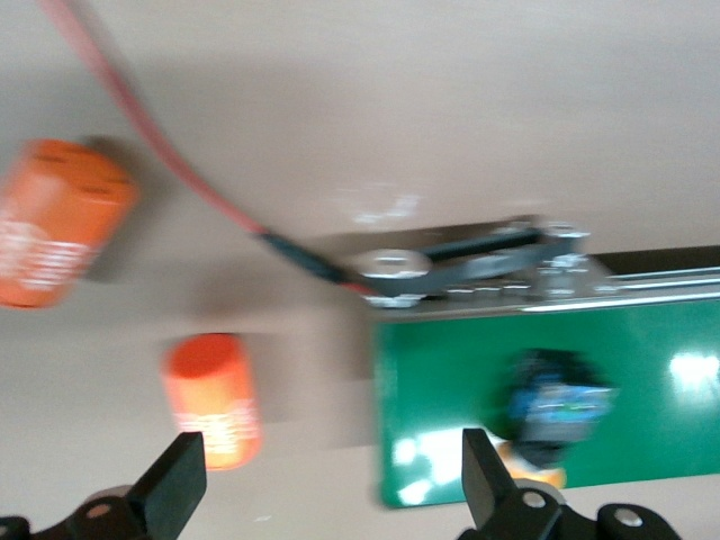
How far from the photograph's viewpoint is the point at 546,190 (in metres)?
0.261

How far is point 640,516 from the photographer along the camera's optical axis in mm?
94

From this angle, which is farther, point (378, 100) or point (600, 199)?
point (600, 199)

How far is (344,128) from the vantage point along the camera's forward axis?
233mm

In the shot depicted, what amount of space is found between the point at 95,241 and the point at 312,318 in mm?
133

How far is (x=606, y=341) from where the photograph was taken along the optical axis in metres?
0.233

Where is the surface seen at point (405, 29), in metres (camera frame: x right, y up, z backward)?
(0.021, 0.121, -0.213)

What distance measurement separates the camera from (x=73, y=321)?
0.275m

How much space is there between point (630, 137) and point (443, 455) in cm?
21.7

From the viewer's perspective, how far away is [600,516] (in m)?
0.102

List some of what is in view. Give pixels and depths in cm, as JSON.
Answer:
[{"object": "yellow-capped button", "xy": [550, 408], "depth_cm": 23.5}]

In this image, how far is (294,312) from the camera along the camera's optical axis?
287 mm

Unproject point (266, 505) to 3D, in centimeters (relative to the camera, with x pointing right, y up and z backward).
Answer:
(-8.6, -20.3, -38.1)

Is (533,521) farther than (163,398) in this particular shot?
No

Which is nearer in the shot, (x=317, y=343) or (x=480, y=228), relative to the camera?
(x=480, y=228)

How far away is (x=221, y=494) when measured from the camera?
0.369 meters

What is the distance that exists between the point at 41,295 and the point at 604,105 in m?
0.320

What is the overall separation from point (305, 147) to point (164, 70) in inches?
3.03
